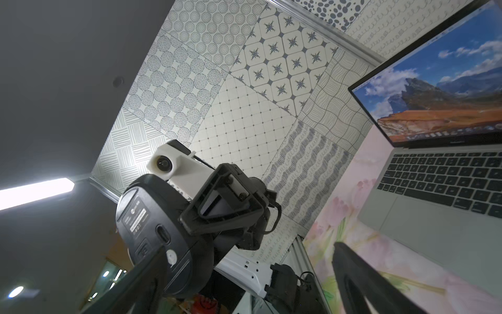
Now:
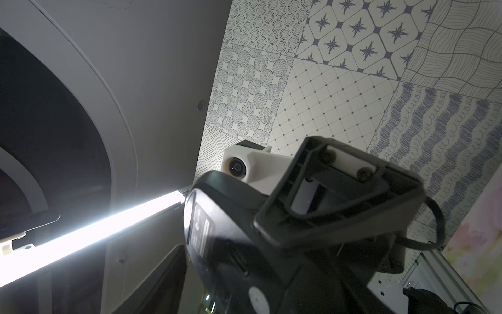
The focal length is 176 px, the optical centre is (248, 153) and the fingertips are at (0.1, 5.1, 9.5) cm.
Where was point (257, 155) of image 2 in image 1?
[184, 159]
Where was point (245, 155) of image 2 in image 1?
[174, 157]
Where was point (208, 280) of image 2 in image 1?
[134, 245]
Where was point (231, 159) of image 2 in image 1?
[160, 157]
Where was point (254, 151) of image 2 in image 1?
[182, 155]
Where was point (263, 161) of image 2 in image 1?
[188, 164]
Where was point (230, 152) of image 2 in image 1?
[161, 150]
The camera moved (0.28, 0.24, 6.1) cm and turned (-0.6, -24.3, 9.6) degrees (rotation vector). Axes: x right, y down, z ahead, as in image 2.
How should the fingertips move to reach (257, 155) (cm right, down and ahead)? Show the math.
Match in image 1: (184, 159)
Lens distortion: small
With the camera's turn undone = (184, 159) rotated by (0.6, 24.3, -9.6) degrees = (263, 161)
Shift in x = 263 - 257 = 6 px, too small to triangulate
Depth ≈ 16.3 cm
Right of the camera = (x - centre x) × depth / focal length = (257 - 248) × 16.3 / 176 = 0.8 cm
Down from the camera = (y - centre y) × depth / focal length = (155 - 153) × 16.3 / 176 = 0.2 cm
Offset = (right, down, depth) - fingertips = (0.8, 0.2, 16.3) - (0.1, 5.1, 9.5) = (0.7, -4.9, 6.8) cm
Between the fingers? no
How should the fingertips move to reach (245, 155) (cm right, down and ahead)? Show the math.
Match in image 1: (174, 157)
Lens distortion: small
With the camera's turn undone = (174, 157) rotated by (0.6, 24.3, -9.6) degrees = (254, 160)
Shift in x = 254 - 245 = 9 px, too small to triangulate
Depth ≈ 16.2 cm
Right of the camera = (x - centre x) × depth / focal length = (245 - 248) × 16.2 / 176 = -0.3 cm
Down from the camera = (y - centre y) × depth / focal length = (155 - 153) × 16.2 / 176 = 0.2 cm
Offset = (right, down, depth) - fingertips = (-0.3, 0.2, 16.2) - (0.1, 5.1, 9.5) = (-0.4, -4.9, 6.7) cm
Between the fingers? no
